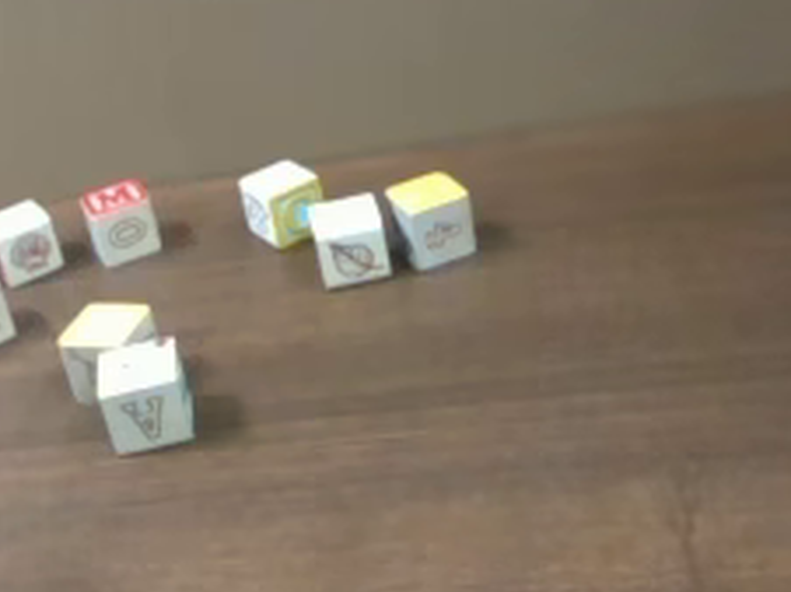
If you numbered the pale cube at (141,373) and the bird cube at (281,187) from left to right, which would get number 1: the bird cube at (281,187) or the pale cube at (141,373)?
the pale cube
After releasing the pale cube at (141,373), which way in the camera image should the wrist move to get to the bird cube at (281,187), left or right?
right
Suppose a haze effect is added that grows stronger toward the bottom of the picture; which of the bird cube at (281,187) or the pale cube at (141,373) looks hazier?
the pale cube
